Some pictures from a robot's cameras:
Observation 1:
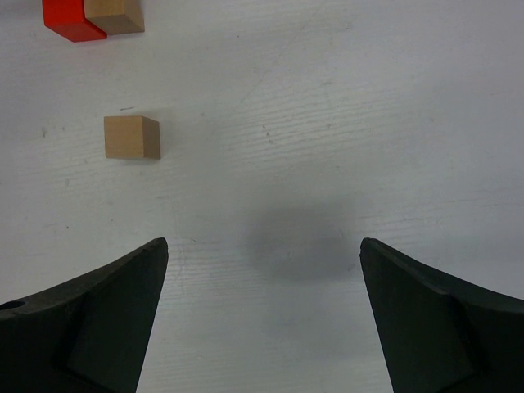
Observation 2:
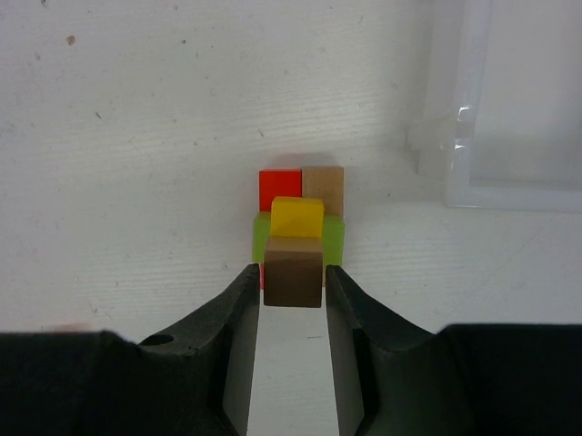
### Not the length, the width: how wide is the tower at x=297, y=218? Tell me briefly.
Close to 4.9 centimetres.

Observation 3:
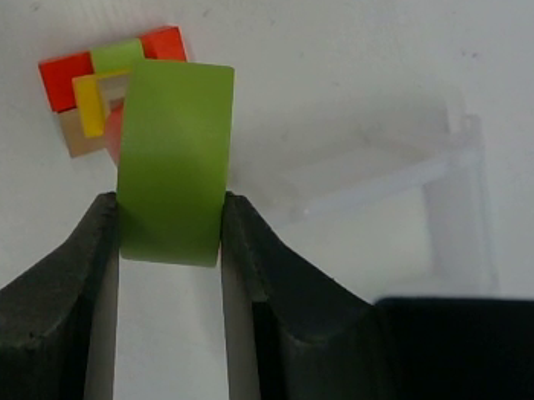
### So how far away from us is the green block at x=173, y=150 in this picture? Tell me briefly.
Roughly 13.8 centimetres from the viewpoint.

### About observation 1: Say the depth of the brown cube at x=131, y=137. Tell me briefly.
About 18.8 centimetres from the camera.

